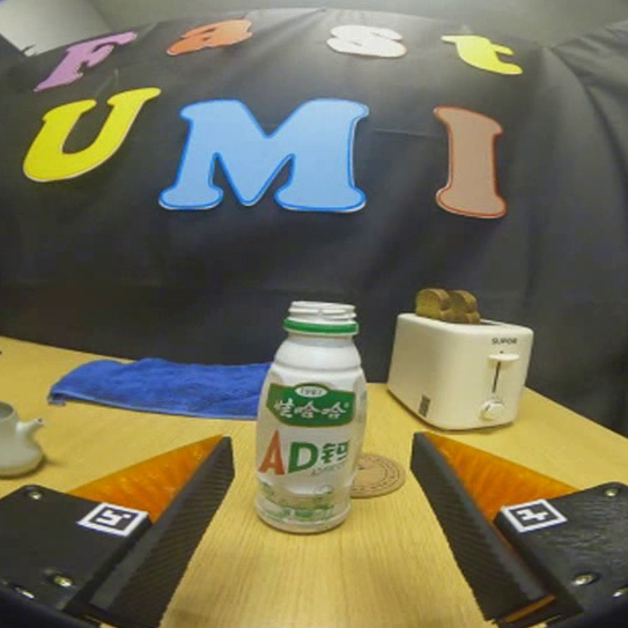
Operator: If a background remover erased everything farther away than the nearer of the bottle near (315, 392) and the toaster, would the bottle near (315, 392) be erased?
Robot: No.
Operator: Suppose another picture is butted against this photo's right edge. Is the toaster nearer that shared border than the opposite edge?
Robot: Yes.
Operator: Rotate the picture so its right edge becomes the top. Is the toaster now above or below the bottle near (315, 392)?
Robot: Above.
